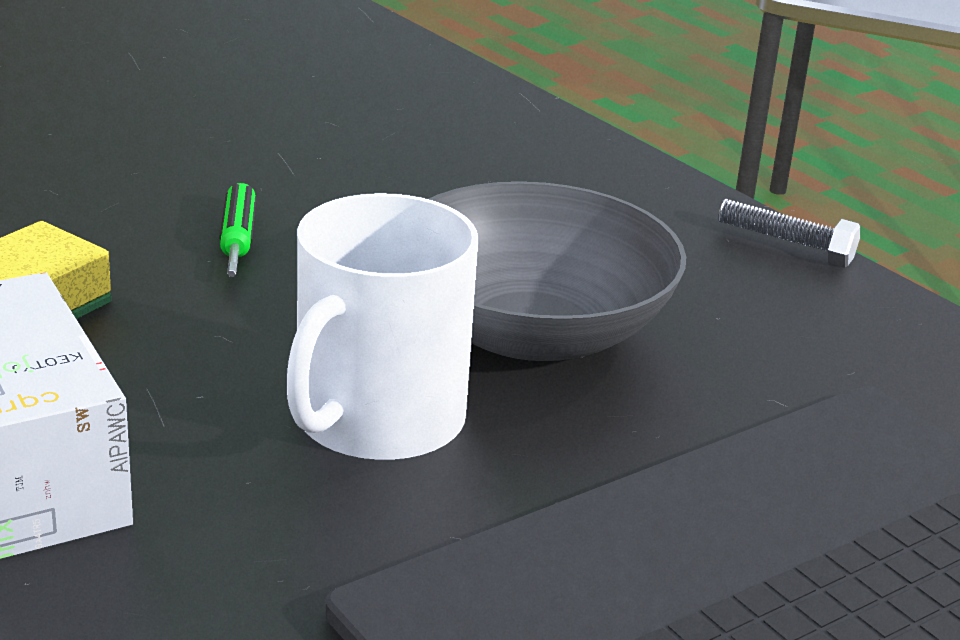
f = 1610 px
How much farther from the viewer is the screwdriver at x=237, y=223 than the mug at x=383, y=325? I need it in cm. Number only.
Answer:
20.9
Between the bolt at x=796, y=230 and the spot at pixel x=97, y=71, what's closest to the camera?
Answer:
bolt at x=796, y=230
Going by depth from the camera, is the spot at pixel x=318, y=421 the nearer one relative to the bowl at x=563, y=268?
Answer:
yes
